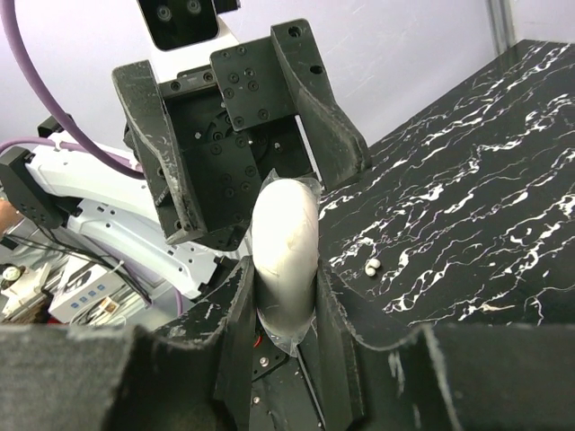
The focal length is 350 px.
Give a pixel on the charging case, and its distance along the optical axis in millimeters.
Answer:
(286, 229), 118 millimeters

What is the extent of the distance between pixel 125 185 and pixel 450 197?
1.594ft

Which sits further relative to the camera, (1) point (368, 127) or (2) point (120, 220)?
(1) point (368, 127)

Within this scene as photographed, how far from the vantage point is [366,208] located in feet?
2.185

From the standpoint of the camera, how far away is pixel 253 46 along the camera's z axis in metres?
0.206

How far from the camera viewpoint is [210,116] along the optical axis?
215mm

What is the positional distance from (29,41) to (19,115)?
129 millimetres

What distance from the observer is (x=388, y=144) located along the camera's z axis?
0.767m

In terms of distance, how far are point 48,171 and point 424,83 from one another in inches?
29.88

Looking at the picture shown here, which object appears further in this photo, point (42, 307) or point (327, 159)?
point (42, 307)

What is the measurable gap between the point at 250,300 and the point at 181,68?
0.552 ft

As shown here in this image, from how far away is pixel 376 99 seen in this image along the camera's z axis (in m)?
0.790

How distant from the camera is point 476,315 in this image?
1.414 ft

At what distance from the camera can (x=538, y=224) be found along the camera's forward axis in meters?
0.468

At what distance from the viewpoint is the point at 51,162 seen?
0.362 m

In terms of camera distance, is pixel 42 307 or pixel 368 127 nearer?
pixel 368 127

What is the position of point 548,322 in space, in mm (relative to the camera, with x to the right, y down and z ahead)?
(280, 112, 378)

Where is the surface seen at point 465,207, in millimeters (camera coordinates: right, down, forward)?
(273, -18, 547)
